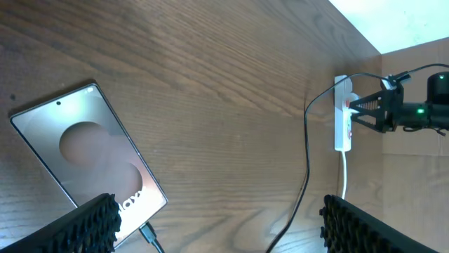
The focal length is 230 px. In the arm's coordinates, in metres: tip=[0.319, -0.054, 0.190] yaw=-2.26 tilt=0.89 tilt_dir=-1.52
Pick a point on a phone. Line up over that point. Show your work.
Phone: pixel (71, 129)
Spot straight below the gripper: (103, 171)
Offset right in the picture ≈ -0.031 m
Offset up in the picture ≈ 0.042 m
Picture right, in the arm's axes = (cos(yaw), sin(yaw)) = (cos(-2.26), sin(-2.26)) = (-0.636, -0.772)
Picture up, in the arm's axes = (-sin(yaw), cos(yaw)) = (0.772, -0.636)
Move = offset right × picture right + offset up × picture up = -0.031 × (-0.636, -0.772) + 0.042 × (0.772, -0.636) = (0.052, -0.003) m
Target = tip + move = (0.319, -0.054) + (0.052, -0.003) = (0.371, -0.057) m
Length of the move = √(0.052² + (-0.003)²) = 0.052 m
Lined up to begin with (within 0.02 m)? 0.052 ≥ 0.02, so no
